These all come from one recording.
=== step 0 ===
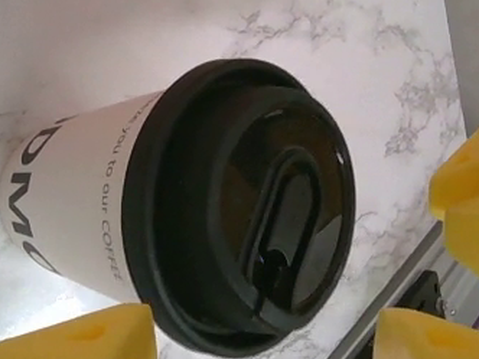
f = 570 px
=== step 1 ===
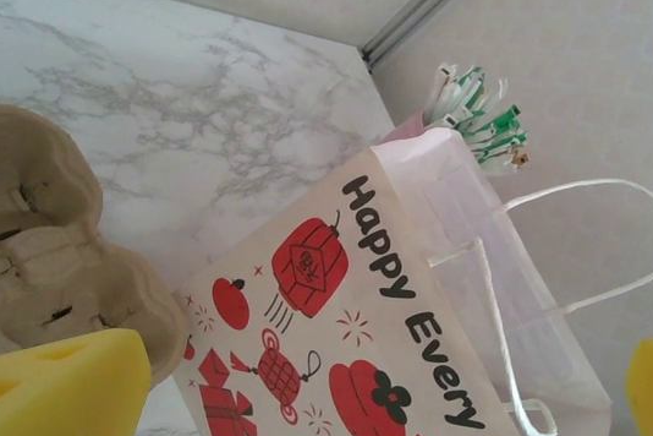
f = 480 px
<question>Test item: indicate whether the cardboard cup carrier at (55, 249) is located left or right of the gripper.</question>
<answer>Left!</answer>
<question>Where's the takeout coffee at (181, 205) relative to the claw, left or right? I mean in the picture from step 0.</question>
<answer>That's left.</answer>
